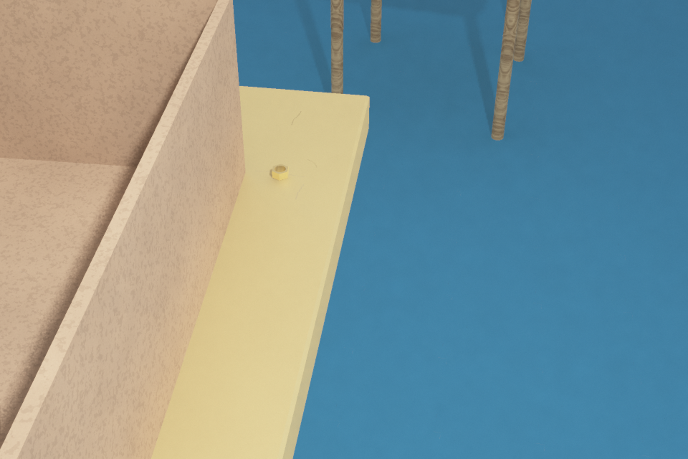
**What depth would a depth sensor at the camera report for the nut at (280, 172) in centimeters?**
60.0 cm

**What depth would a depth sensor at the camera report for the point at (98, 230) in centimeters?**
55.8 cm

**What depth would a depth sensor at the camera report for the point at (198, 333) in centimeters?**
49.7 cm

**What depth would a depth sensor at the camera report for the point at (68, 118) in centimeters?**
59.0 cm

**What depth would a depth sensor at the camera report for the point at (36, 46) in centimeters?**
56.1 cm

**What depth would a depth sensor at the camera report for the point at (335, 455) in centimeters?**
150.6 cm

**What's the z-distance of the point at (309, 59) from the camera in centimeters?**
249.2 cm

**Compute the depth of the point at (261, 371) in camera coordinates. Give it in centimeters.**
47.7 cm

